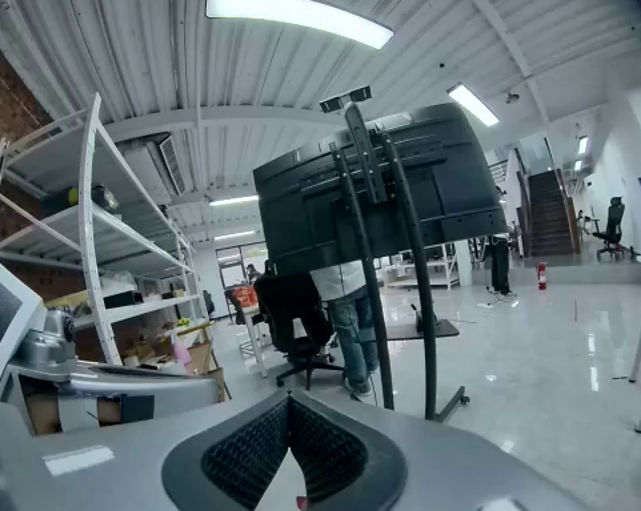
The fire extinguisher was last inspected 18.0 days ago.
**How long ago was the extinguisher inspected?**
18.0 days ago

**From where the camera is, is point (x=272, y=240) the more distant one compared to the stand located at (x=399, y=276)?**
No

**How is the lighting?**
Bright, from ceiling lights

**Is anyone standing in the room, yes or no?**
Yes

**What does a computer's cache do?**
It keeps frequently used data close by so it can be accessed faster.

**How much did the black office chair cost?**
I can't tell its price from the photo.

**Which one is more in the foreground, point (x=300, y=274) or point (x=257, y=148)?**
Point (x=300, y=274)

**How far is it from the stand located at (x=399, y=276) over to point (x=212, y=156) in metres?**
Approximately 4.99 m

